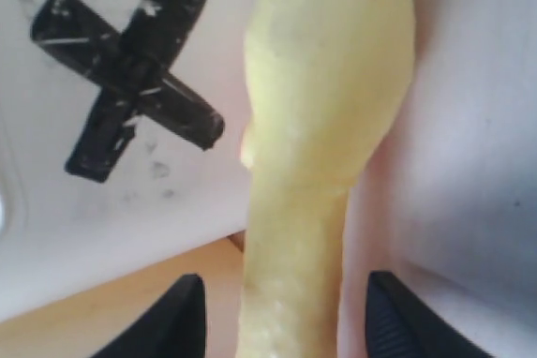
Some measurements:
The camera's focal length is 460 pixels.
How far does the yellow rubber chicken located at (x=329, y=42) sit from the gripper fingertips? 0.070 m.
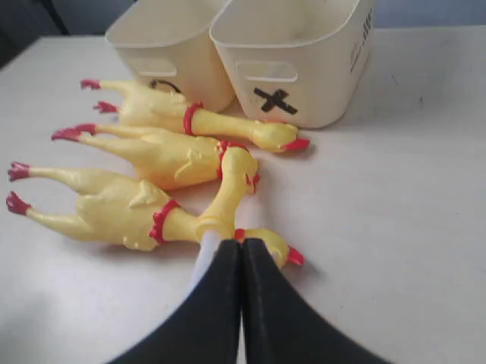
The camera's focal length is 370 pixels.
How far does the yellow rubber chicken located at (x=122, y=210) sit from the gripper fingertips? 0.329 m.
